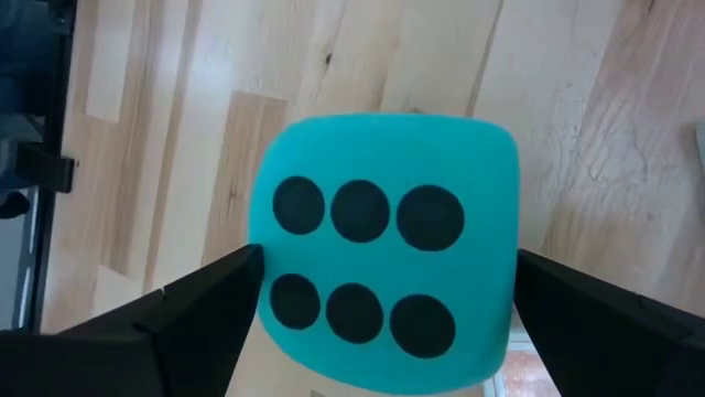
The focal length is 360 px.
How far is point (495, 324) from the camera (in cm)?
9.4
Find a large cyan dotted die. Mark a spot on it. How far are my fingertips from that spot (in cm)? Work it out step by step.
Where the fingertips would meet: pixel (387, 261), depth ≈ 10.9 cm
Large cyan dotted die: pixel (386, 208), depth ≈ 9.9 cm
Forward = object depth - fingertip depth = 9.9 - 10.9 = -1.0 cm
Right of the fingertips ≈ -0.1 cm
Down from the fingertips ≈ -1.6 cm
Straight-line distance = √(forward² + right² + down²) = √((-1.0)² + (-0.1)² + (-1.6)²) = 1.9 cm
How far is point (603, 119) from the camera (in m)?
0.145
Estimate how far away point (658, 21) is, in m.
0.137
